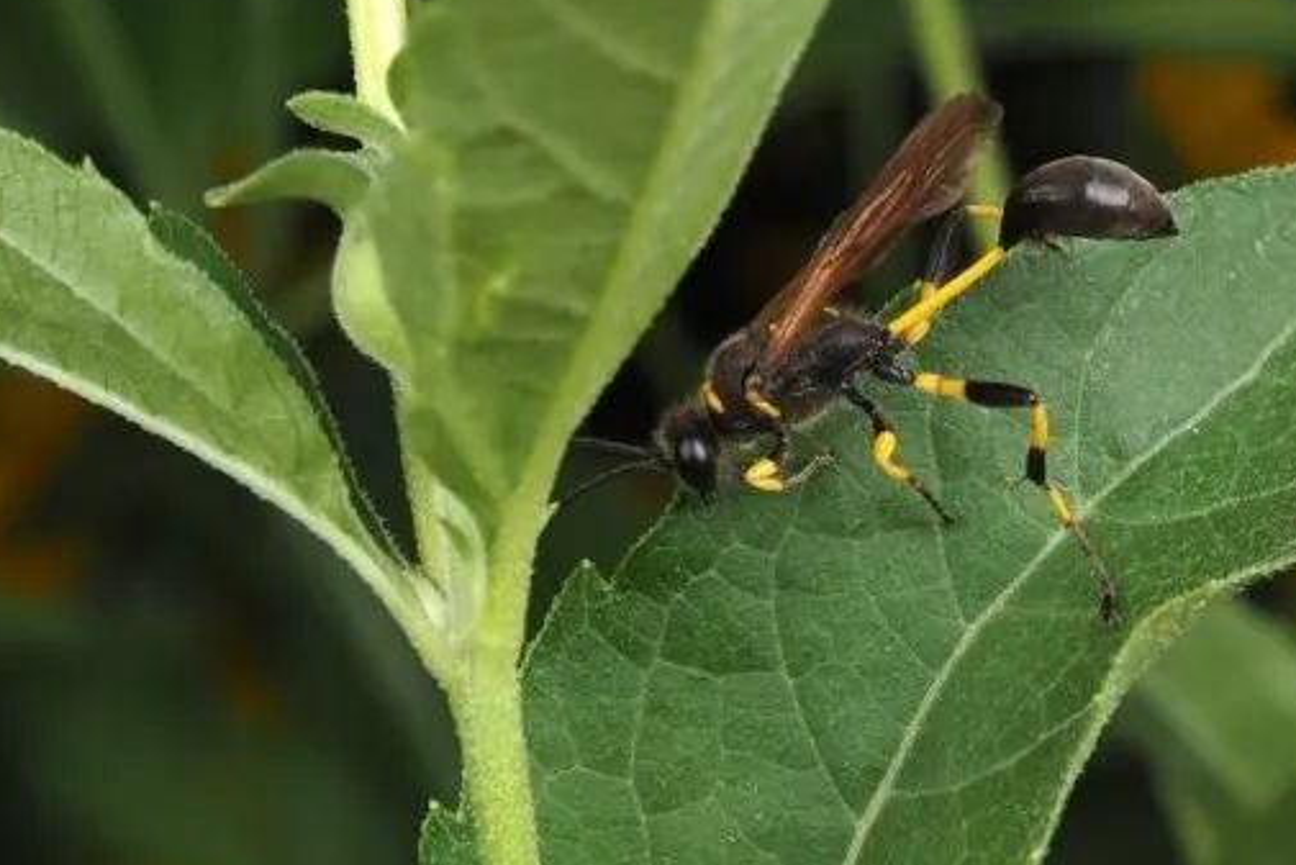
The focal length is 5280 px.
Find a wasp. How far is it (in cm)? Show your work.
Position in the image: (878, 350)
Edge pixels: (683, 483), (1109, 160)
Apparent size = sqrt((1109 - 683)^2 + (483 - 160)^2) = 535 px
Real size: about 2.1 cm
Depth = focal length * real size / apparent size = 5280 * 2.1 / 535 = 20.7 cm
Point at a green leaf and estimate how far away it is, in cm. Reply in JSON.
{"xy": [1097, 16], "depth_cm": 35.6}
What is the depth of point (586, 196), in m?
0.165
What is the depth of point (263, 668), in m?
0.420
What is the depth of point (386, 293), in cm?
16.9
